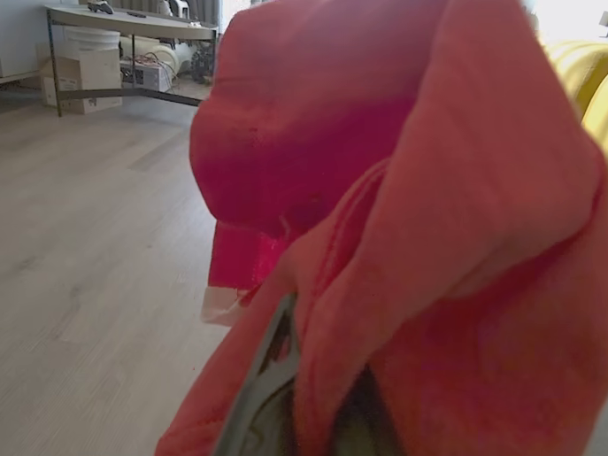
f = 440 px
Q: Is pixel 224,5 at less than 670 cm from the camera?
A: yep
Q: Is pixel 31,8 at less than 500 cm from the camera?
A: yep
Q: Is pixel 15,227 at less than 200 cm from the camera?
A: yep
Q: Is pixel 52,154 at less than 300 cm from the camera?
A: yep
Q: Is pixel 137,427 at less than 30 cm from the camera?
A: nope
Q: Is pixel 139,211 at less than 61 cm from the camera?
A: nope
